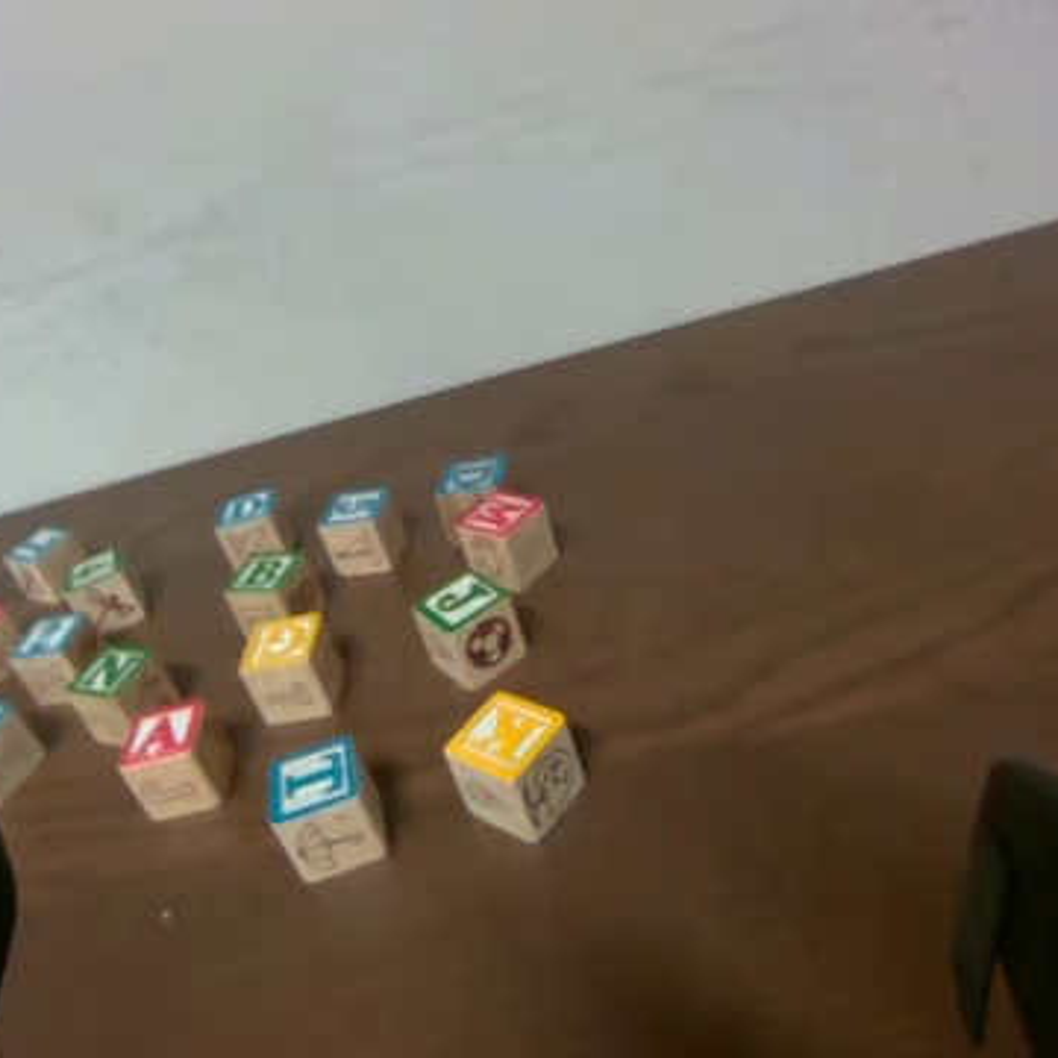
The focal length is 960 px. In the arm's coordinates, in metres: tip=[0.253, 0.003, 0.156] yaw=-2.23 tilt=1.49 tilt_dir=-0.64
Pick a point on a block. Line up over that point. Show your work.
Block: at (515, 765)
Where the gripper would land: below the picture
Offset right in the picture ~ -0.020 m
Offset up in the picture ~ 0.152 m
Picture right, in the arm's axes = (cos(yaw), sin(yaw)) = (cos(-2.23), sin(-2.23)) = (-0.612, -0.790)
Picture up, in the arm's axes = (-sin(yaw), cos(yaw)) = (0.790, -0.612)
Move = offset right * picture right + offset up * picture up = -0.020 * (-0.612, -0.790) + 0.152 * (0.790, -0.612) = (0.132, -0.077) m
Target = tip + move = (0.253, 0.003) + (0.132, -0.077) = (0.385, -0.074) m
Distance to move = sqrt(0.132**2 + (-0.077)**2) = 0.153 m
Lined up before moving (within 0.02 m)? 0.153 >= 0.02, so no
